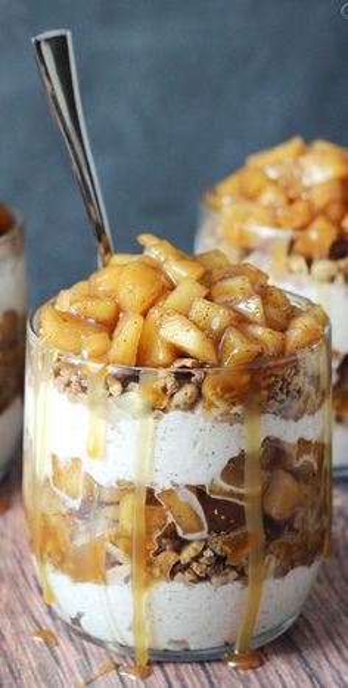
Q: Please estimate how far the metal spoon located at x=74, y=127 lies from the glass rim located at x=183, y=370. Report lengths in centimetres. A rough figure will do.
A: 11 cm.
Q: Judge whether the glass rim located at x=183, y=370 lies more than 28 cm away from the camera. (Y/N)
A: Y.
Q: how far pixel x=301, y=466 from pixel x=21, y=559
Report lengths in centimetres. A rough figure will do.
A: 12 cm.
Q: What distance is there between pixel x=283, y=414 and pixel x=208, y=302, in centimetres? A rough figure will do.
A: 4 cm.
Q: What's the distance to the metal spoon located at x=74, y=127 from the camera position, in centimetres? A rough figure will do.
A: 57 cm.
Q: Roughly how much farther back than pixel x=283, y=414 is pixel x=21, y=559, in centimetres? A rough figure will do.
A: 9 cm.
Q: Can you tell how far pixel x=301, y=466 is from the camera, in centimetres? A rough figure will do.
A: 52 cm.
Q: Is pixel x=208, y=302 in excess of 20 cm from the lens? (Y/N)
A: Y.
